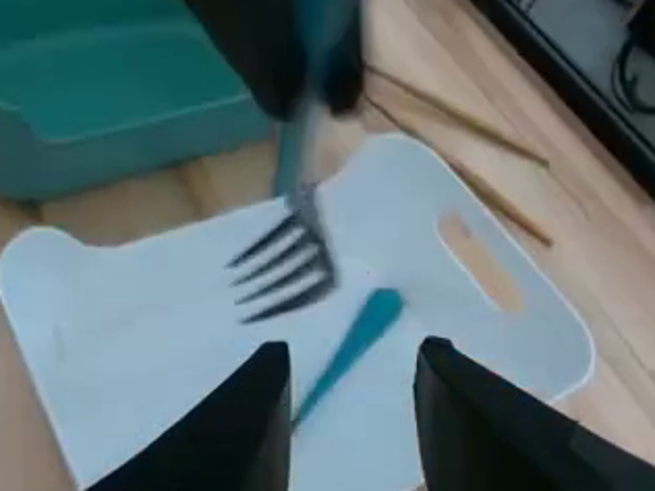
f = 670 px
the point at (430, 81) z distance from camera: 19.4 inches
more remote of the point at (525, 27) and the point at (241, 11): the point at (525, 27)
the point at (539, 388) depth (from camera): 11.4 inches
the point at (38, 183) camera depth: 12.4 inches
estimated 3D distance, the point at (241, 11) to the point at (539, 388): 9.6 inches
